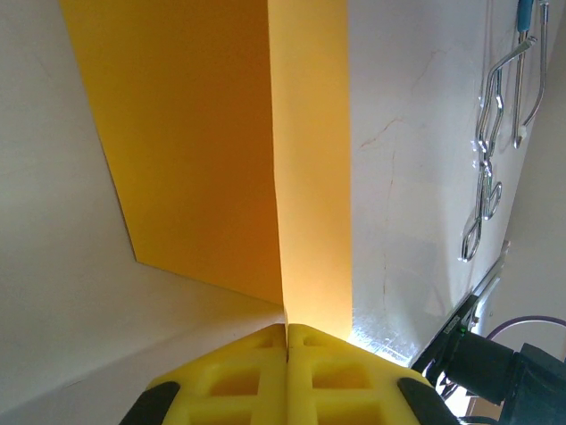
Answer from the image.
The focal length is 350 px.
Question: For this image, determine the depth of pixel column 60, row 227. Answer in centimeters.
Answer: around 7.9 cm

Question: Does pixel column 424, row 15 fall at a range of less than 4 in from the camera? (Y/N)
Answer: N

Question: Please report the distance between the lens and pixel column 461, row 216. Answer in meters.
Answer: around 0.330 m

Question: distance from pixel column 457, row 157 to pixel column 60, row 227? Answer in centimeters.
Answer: around 27.9 cm

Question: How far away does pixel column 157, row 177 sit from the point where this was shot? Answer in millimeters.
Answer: around 77 mm

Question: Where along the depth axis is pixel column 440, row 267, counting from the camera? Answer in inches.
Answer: around 12.7 in

